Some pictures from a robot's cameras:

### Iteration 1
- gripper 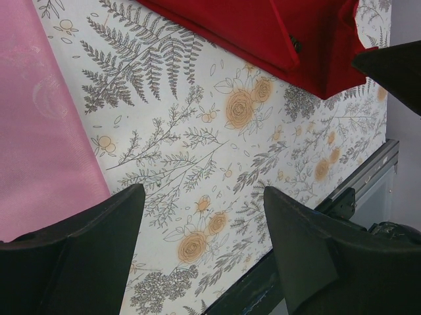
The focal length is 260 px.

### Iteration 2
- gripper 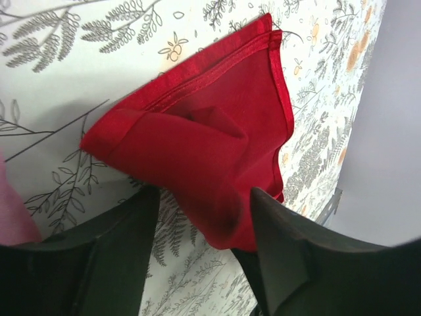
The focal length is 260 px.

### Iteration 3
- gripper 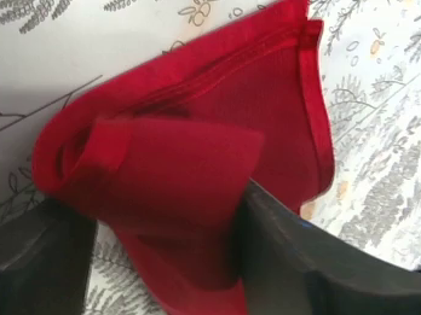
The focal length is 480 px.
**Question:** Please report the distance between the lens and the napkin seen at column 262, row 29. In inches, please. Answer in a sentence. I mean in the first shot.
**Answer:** The distance between the lens and the napkin seen at column 262, row 29 is 10.4 inches.

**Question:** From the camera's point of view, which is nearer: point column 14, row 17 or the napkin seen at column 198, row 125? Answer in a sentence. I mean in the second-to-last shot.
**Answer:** Measured from the camera, the closer of point column 14, row 17 and the napkin seen at column 198, row 125 is point column 14, row 17.

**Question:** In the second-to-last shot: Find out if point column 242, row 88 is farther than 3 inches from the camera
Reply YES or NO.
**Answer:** YES

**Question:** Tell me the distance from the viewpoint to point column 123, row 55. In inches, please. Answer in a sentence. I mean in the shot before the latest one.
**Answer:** Looking through the camera, point column 123, row 55 is about 4.3 inches away.

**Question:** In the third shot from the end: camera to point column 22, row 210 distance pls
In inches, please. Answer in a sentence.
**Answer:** Measured from the camera, point column 22, row 210 is 7.5 inches away.

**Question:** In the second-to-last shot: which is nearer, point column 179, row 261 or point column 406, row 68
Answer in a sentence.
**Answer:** Of point column 179, row 261 and point column 406, row 68, the lower depth value goes to point column 179, row 261.

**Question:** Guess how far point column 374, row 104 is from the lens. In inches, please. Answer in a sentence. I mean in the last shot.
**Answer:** From the lens, point column 374, row 104 is about 12.1 inches away.

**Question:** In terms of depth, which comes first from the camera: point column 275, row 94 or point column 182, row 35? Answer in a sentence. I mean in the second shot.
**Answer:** From the camera's viewpoint, the closer of point column 275, row 94 and point column 182, row 35 is point column 182, row 35.

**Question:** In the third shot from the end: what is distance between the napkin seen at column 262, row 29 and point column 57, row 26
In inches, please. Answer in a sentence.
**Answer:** The segment joining the napkin seen at column 262, row 29 and point column 57, row 26 has a length of 7.4 inches.

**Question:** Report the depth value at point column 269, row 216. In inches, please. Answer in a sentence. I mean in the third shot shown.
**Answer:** From the lens, point column 269, row 216 is about 4.2 inches away.

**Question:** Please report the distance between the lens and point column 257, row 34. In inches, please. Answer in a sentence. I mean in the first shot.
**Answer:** By my estimate, point column 257, row 34 is 10.4 inches from the camera.

